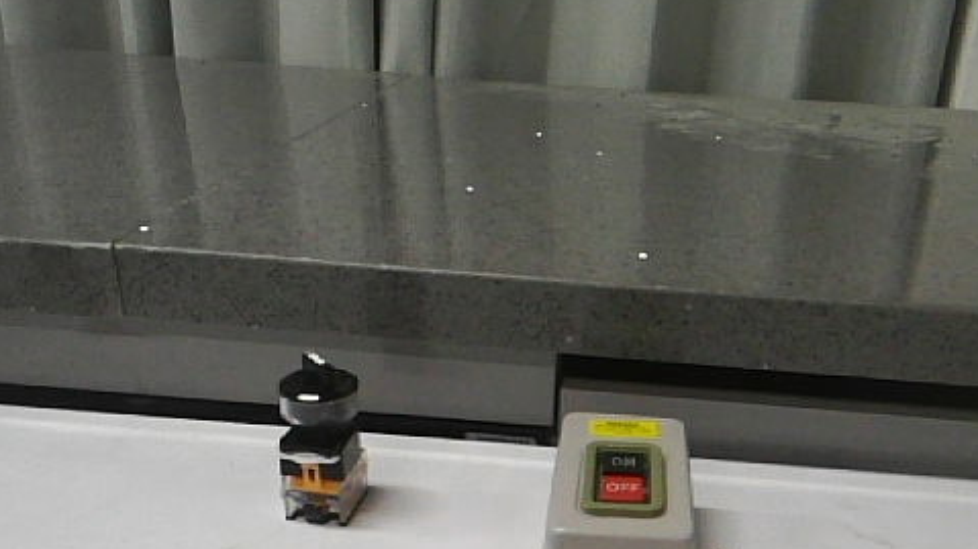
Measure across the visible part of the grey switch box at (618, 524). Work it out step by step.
True size: about 5.6 cm
Opposite edges: (546, 520), (695, 530)
Size in pixels = sqrt((695 - 546)^2 + (530 - 520)^2) = 149 px
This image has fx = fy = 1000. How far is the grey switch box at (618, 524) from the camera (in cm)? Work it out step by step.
Distance from the camera = focal length * true size / size in pixels = 1000 * 5.6 / 149 = 37.6 cm
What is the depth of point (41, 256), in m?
0.504
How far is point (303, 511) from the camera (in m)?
0.455
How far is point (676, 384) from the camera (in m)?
0.525
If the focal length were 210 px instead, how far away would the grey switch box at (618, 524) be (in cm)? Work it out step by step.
Distance from the camera = focal length * true size / size in pixels = 210 * 5.6 / 149 = 7.9 cm
